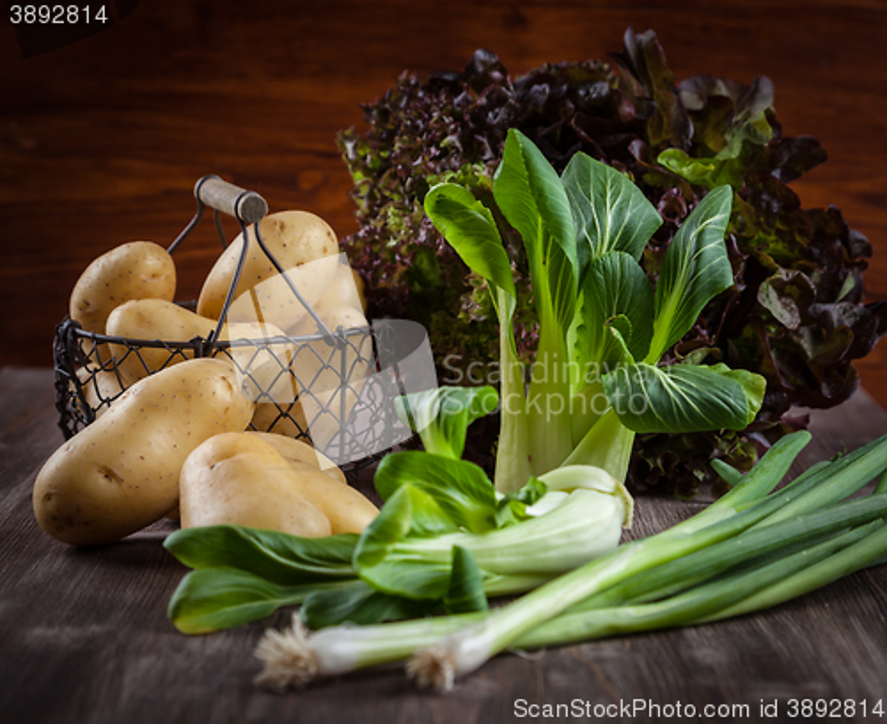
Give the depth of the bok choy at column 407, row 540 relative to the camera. 48.7 centimetres.
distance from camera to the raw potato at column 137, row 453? 55.3 centimetres, roughly.
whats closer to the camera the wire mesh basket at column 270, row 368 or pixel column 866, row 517 Pretty sure it's pixel column 866, row 517.
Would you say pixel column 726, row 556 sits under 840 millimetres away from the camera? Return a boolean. True
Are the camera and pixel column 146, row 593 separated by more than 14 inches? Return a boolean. True
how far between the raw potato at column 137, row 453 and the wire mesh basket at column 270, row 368 8.9 centimetres or so.
